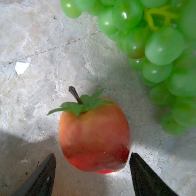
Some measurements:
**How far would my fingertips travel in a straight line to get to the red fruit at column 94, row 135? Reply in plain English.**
From the end effector fingertips to the red fruit at column 94, row 135 it is 3.5 centimeters.

